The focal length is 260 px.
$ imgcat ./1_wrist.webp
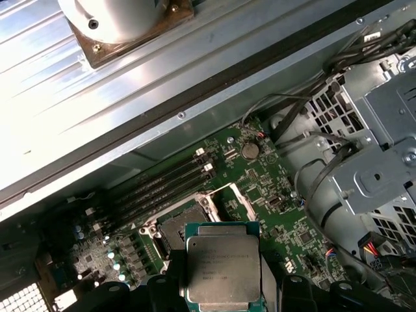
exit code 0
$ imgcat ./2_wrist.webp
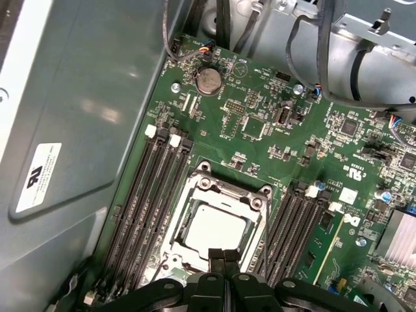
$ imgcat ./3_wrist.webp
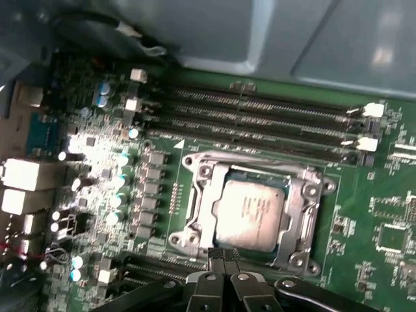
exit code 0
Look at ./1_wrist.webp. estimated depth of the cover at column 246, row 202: 306 millimeters
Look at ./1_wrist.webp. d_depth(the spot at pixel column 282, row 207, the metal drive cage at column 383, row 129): 73 millimeters
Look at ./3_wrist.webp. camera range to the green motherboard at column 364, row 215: 166 millimeters
